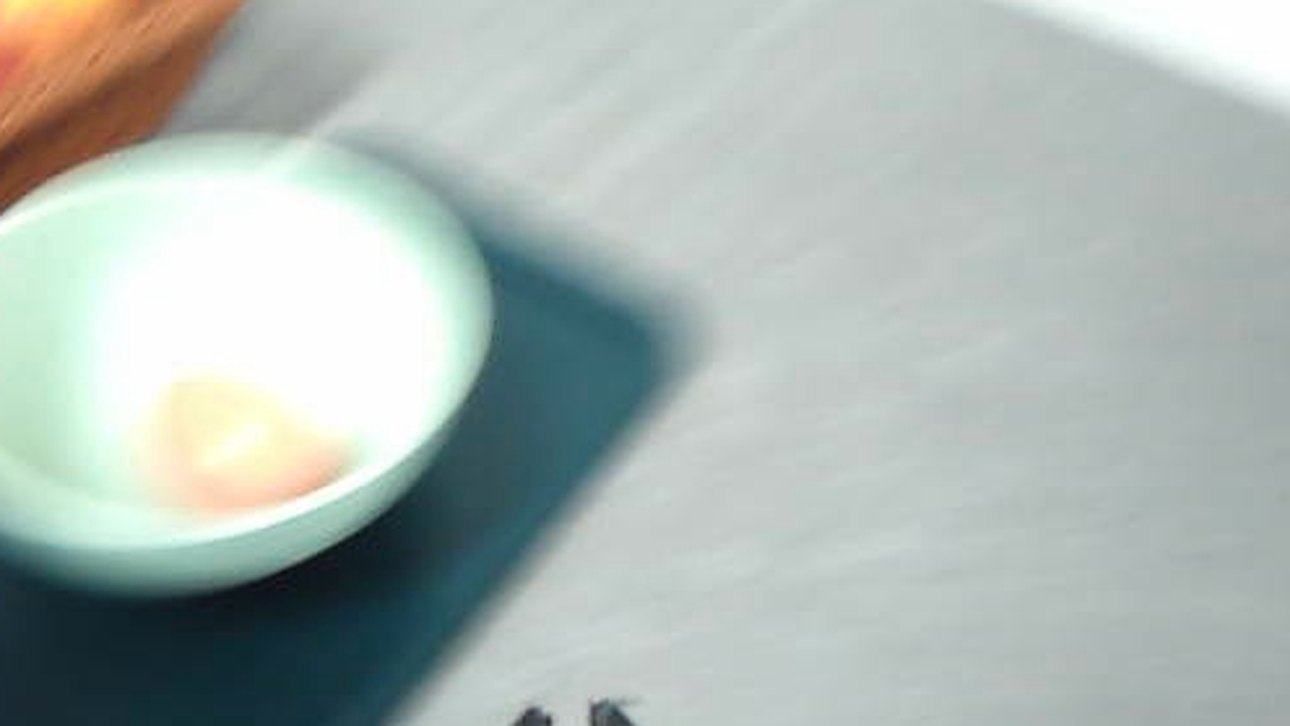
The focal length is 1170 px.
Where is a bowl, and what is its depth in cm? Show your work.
Location: (289, 269)
Edges: (32, 195), (361, 524)
Size in pixels = sqrt((361 - 32)^2 + (524 - 195)^2) = 465 px
True size ≈ 13.2 cm
Distance from the camera = focal length * true size / size in pixels = 1170 * 13.2 / 465 = 33.2 cm
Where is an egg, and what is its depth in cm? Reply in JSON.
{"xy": [230, 451], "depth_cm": 31.7}
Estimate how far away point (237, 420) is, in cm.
32.8
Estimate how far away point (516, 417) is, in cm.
38.3
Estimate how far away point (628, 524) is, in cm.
36.6
